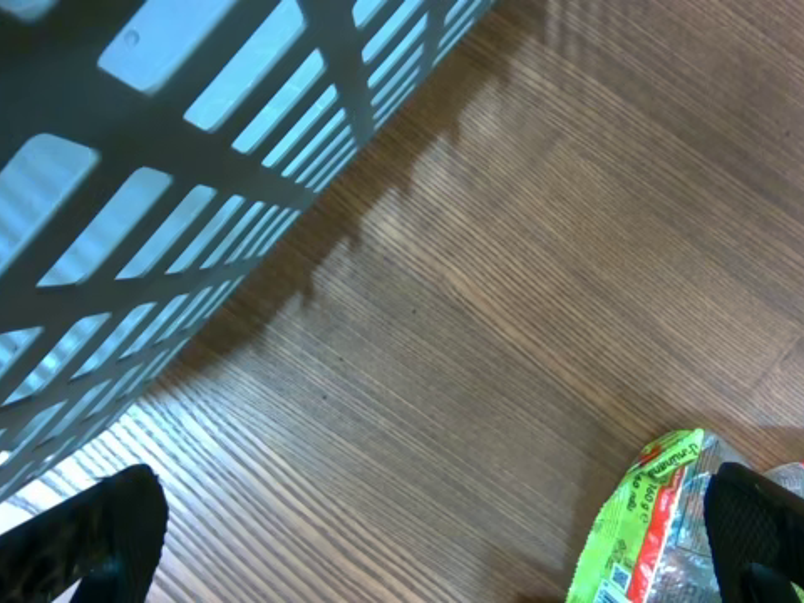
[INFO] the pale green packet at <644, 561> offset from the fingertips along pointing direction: 10.3 centimetres.
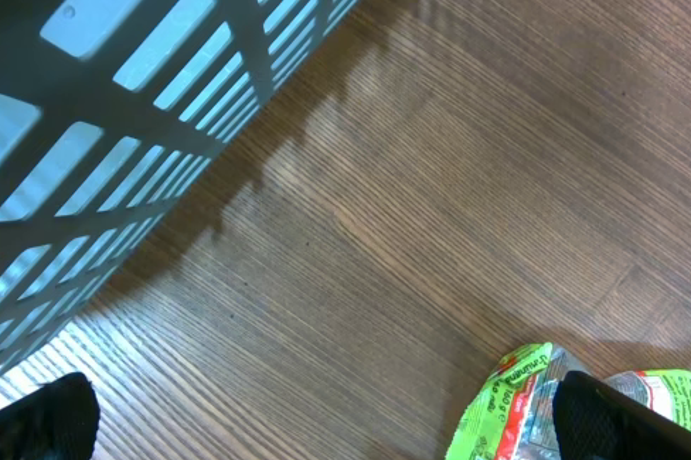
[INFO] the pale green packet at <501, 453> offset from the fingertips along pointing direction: 10.5 centimetres.
